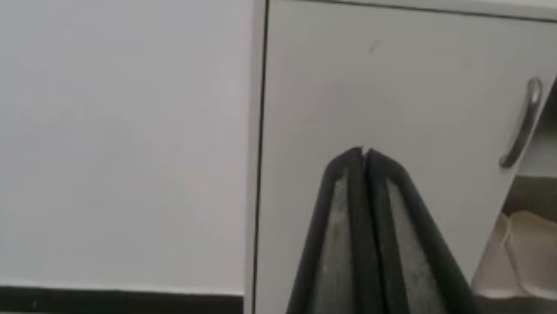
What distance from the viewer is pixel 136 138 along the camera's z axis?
0.84 m

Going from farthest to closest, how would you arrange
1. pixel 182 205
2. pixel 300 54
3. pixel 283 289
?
pixel 182 205 > pixel 283 289 > pixel 300 54

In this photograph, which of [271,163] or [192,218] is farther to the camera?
[192,218]

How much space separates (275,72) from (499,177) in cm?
24.3

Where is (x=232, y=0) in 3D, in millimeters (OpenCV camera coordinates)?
(-57, -193, 718)

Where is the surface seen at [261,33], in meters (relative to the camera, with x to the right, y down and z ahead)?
(-0.012, -0.089, 0.417)

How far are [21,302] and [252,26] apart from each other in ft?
2.80

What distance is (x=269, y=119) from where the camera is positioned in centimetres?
46.7

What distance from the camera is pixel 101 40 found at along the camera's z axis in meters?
0.75

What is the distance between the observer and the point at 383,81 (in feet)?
1.49

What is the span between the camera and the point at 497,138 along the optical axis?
1.624 ft

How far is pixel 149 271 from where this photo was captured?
1.01 meters

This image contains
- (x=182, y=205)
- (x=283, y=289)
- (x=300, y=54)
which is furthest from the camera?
(x=182, y=205)

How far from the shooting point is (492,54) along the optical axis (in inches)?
17.54

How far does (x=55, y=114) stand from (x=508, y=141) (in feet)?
2.02

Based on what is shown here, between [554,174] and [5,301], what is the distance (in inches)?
37.22

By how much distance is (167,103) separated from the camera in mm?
806

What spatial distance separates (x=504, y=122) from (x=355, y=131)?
0.440ft

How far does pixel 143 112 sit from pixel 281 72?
420 mm

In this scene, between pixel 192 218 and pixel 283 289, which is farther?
pixel 192 218

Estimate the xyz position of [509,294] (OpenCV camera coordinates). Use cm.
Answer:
(31.3, 18.5, 72.8)

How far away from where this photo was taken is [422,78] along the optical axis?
455 mm

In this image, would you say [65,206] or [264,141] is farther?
[65,206]
